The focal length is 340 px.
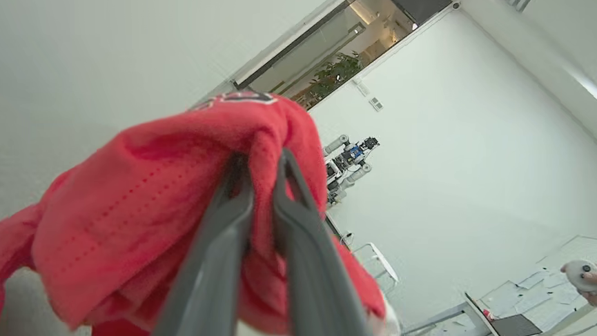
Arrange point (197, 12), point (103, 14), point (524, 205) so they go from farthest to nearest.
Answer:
point (524, 205), point (197, 12), point (103, 14)

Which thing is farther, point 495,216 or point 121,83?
point 495,216

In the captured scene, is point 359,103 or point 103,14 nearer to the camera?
point 103,14

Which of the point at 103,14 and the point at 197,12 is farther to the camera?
the point at 197,12

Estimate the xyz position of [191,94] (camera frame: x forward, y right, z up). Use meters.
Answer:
(1.083, -0.358, 0.249)

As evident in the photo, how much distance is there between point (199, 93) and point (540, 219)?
126.63 inches

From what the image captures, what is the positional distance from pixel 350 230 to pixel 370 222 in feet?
0.727

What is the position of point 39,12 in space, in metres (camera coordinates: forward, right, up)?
(0.550, -0.490, 0.295)

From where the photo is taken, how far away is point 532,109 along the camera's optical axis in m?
3.243

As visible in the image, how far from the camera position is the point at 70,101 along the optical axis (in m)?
0.779

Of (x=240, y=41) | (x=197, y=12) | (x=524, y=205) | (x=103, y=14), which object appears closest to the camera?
(x=103, y=14)

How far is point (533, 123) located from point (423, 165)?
3.261ft

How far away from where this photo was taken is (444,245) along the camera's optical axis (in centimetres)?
342.0

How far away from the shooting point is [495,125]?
336.0 cm

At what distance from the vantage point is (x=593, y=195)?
10.107ft

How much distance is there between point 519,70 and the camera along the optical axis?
3239 millimetres

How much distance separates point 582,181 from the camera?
122.67 inches

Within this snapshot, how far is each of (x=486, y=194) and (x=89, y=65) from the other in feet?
11.446

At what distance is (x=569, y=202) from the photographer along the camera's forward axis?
311.9 cm

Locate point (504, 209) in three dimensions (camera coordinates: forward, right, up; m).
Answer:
(3.295, 1.838, -0.362)

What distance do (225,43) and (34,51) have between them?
50.5 cm

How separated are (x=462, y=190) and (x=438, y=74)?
1.133m

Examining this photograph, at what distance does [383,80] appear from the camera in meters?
3.420
